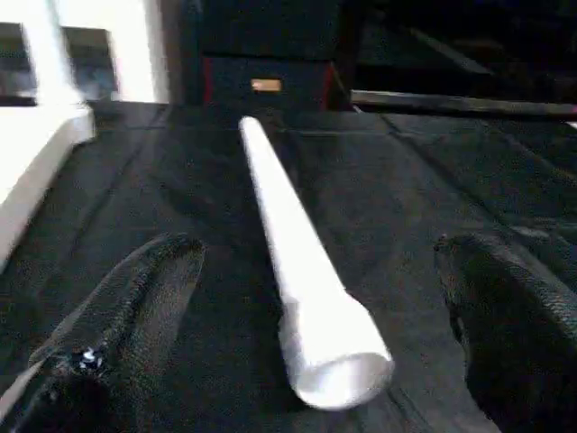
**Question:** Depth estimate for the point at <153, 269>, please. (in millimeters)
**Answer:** 77 mm

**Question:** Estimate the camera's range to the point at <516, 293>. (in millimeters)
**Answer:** 66 mm

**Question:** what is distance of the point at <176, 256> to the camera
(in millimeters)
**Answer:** 87 mm

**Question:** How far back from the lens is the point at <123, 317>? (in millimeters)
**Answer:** 65 mm

